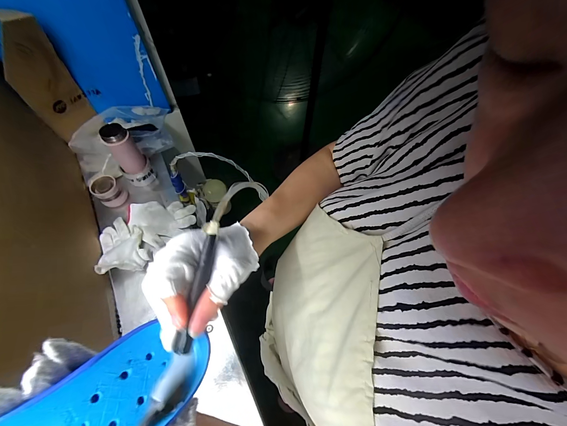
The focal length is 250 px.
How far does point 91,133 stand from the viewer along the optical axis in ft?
2.056

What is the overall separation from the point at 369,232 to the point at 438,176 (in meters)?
0.068

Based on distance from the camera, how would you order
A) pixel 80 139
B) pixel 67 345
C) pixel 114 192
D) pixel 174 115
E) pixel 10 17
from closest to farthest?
pixel 67 345 < pixel 10 17 < pixel 80 139 < pixel 114 192 < pixel 174 115

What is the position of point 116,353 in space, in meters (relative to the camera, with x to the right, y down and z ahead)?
(-0.136, 0.114, 0.202)

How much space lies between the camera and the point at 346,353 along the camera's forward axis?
0.639ft

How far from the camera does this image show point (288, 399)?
0.374 metres

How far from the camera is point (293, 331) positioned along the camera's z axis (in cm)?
26.1

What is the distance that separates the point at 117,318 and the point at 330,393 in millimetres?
561

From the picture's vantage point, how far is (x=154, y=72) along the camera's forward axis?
0.747 meters

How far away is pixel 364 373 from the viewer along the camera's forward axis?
0.182 m

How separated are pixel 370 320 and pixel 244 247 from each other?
125 mm

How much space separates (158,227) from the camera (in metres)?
0.658

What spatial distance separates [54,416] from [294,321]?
192 mm

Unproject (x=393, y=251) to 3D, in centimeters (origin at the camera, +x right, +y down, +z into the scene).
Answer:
(8.4, 2.9, 18.9)

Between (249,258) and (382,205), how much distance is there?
0.128 meters

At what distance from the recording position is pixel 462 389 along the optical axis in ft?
0.476

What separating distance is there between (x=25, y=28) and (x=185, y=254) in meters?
0.655

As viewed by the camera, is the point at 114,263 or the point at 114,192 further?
the point at 114,192

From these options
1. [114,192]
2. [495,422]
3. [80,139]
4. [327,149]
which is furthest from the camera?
[114,192]

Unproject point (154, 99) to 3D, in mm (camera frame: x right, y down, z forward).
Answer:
(-423, -373, 811)

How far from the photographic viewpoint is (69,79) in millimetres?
637

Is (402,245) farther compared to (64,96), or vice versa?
(64,96)

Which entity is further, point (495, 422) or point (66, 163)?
point (66, 163)
